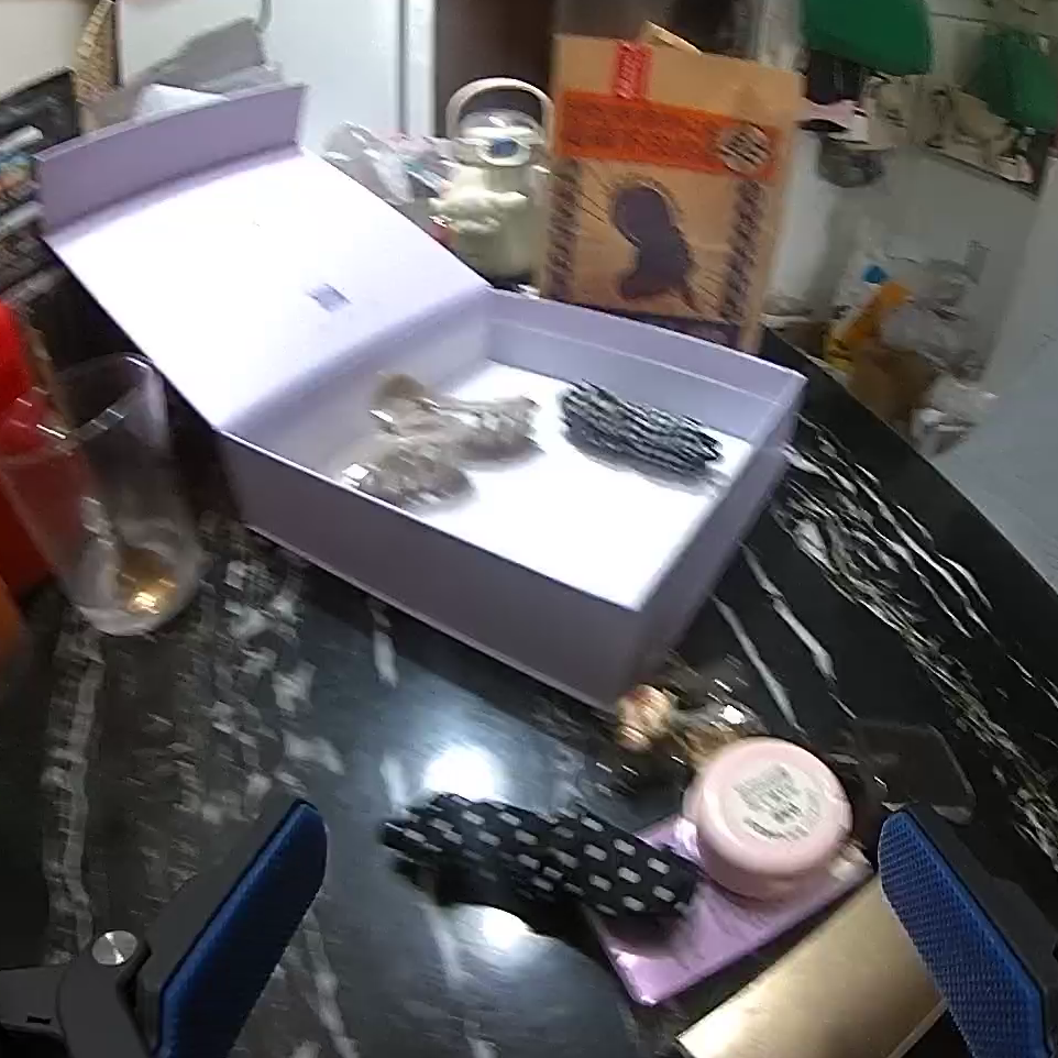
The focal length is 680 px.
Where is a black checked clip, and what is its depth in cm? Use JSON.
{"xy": [639, 426], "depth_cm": 35.0}
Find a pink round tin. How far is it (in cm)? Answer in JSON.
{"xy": [766, 800], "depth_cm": 19.5}
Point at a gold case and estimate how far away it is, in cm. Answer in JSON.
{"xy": [809, 1042], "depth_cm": 14.3}
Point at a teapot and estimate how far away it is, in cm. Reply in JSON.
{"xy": [496, 184], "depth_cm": 50.5}
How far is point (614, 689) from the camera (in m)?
0.25
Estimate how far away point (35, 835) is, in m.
0.19
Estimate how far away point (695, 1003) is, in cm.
18.4
